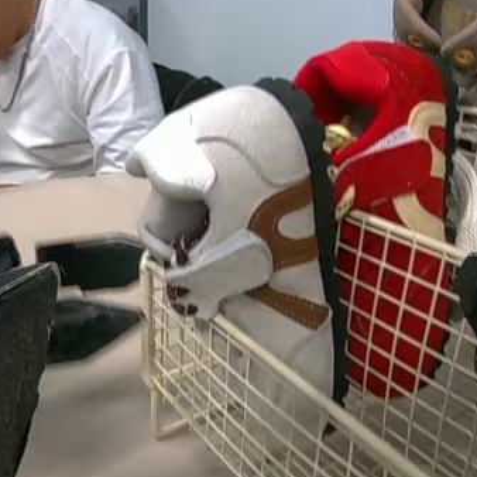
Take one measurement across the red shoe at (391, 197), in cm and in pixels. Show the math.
Real size ≈ 14.7 cm
Opposite edges: (363, 43), (424, 378)
Size in pixels = sqrt((424 - 363)^2 + (378 - 43)^2) = 341 px
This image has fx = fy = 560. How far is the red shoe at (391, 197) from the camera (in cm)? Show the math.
Depth = focal length * real size / size in pixels = 560 * 14.7 / 341 = 24.1 cm
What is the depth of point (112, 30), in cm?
90.4
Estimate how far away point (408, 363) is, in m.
0.241
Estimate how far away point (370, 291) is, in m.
0.241
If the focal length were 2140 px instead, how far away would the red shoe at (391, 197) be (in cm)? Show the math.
Depth = focal length * real size / size in pixels = 2140 * 14.7 / 341 = 92.3 cm
